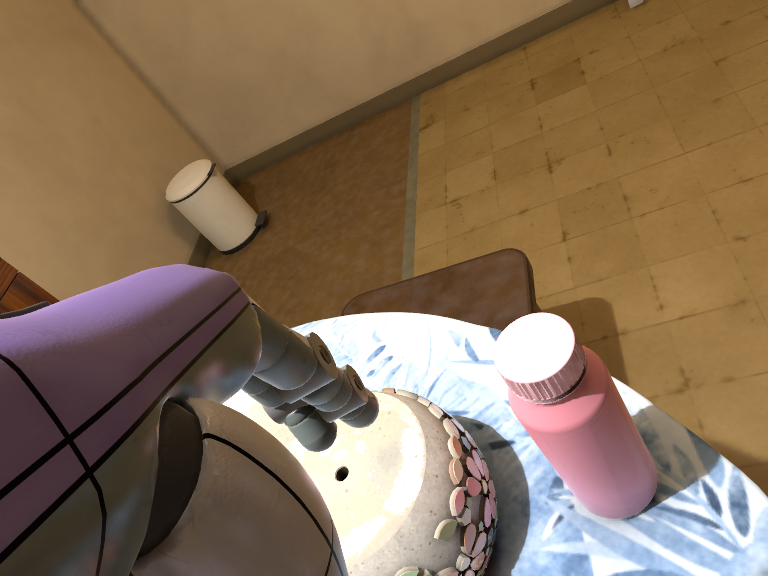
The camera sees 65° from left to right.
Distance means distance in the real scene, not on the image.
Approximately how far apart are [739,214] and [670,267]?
0.218 meters

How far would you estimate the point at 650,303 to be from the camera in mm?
1497

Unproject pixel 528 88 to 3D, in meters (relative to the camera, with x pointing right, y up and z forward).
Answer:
(0.569, 0.785, 2.390)

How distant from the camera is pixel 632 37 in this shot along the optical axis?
7.391 feet

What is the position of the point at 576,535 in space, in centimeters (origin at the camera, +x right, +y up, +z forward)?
(15.8, -20.3, 49.7)

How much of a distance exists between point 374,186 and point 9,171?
51.88 inches

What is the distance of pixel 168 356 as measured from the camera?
9.2 centimetres

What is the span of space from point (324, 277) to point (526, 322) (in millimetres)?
1902

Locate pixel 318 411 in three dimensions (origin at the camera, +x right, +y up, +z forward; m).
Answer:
(-0.021, -0.040, 0.195)

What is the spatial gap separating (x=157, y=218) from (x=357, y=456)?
240.7cm

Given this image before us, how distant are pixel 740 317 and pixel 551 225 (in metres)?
0.620

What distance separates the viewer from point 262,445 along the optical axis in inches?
3.64

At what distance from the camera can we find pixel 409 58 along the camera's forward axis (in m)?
2.715

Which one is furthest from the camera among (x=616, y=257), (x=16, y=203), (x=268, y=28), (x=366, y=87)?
(x=366, y=87)

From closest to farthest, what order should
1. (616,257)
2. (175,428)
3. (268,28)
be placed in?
(175,428)
(616,257)
(268,28)

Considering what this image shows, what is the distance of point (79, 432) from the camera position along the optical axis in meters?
0.067

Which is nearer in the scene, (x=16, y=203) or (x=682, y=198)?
(x=682, y=198)

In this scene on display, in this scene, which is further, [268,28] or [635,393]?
[268,28]

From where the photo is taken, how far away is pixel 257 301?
2.404m

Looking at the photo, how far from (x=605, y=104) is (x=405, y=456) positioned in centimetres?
192.1

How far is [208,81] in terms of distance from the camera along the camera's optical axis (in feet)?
9.375

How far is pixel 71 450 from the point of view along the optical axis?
0.065m

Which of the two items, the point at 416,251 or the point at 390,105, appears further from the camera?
the point at 390,105
